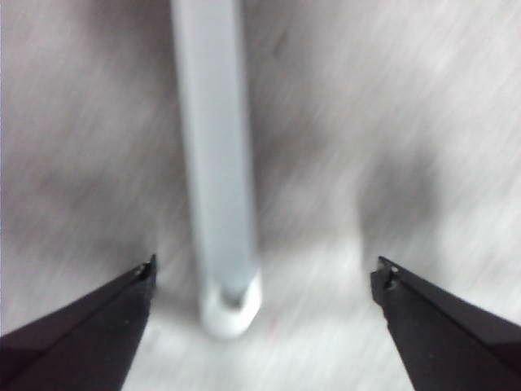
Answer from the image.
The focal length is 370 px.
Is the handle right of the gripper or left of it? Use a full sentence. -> For alignment with the handle, the direction of travel is left.
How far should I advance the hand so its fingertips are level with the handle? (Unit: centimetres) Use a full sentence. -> The axial distance from the jaws to the handle is 1.7 cm.
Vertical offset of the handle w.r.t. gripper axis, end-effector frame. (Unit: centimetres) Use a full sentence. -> Relative to where the jaws point in the wrist view, the handle is 3.5 cm up.
